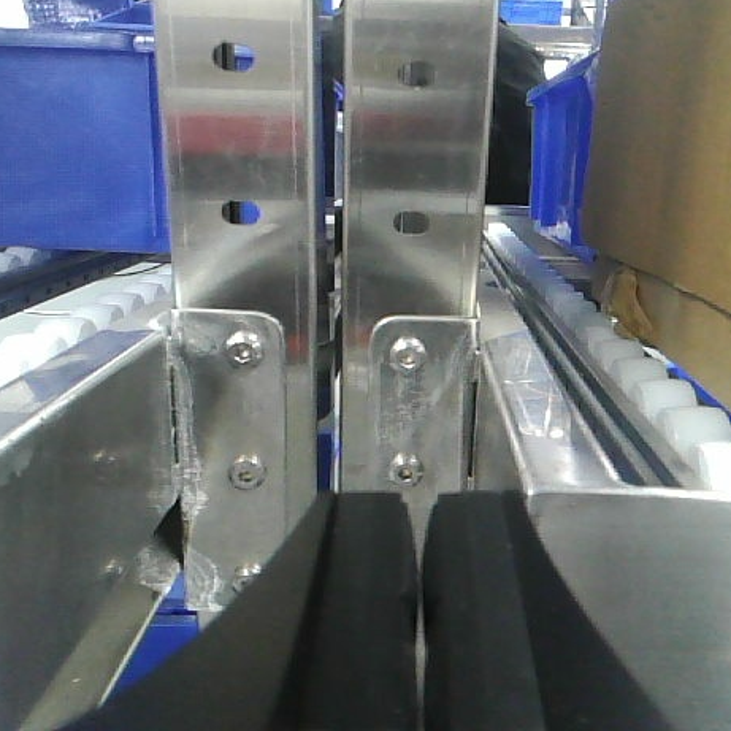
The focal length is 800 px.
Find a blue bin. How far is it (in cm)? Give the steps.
Position in the image: (38, 127)
Edge pixels: (43, 34), (43, 248)
Size in pixels = 248 − 34 = 214 px
Physical size ≈ 17.0 cm
Distance from the camera = focal length × physical size / size in pixels = 800 × 17.0 / 214 = 63.6 cm
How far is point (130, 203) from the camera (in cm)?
65.9
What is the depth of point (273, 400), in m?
0.28
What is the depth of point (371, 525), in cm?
10.0
